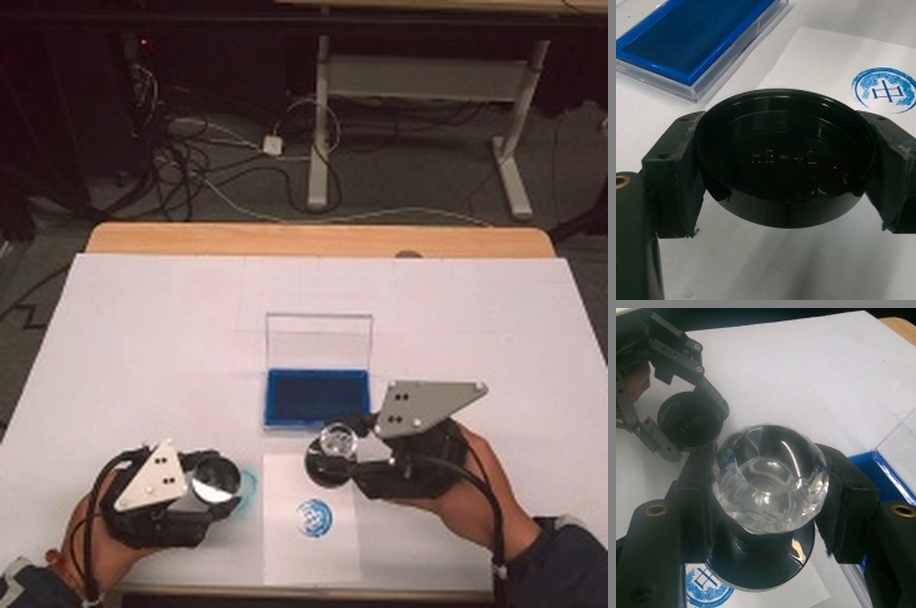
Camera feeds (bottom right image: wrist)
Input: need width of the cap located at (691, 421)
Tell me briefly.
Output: About 4.9 centimeters.
